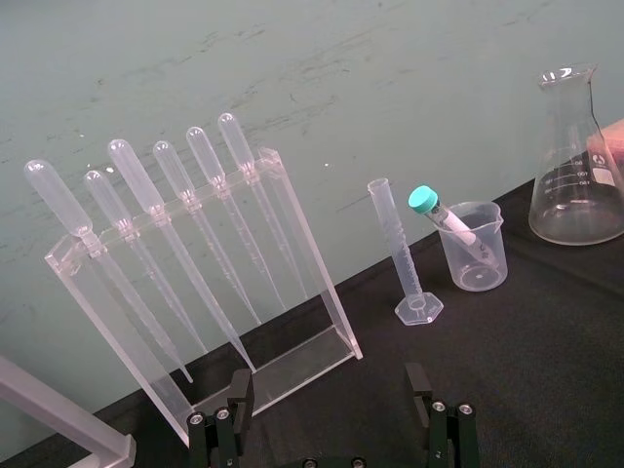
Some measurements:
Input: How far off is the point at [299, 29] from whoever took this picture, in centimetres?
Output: about 55.4 cm
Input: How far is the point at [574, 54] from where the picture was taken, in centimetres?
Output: about 70.2 cm
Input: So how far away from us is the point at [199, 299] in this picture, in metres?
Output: about 0.615 m
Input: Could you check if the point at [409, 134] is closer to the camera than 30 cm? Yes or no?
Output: no
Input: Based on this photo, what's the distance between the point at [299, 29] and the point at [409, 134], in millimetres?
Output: about 243 mm
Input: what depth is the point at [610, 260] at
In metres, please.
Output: about 0.293 m
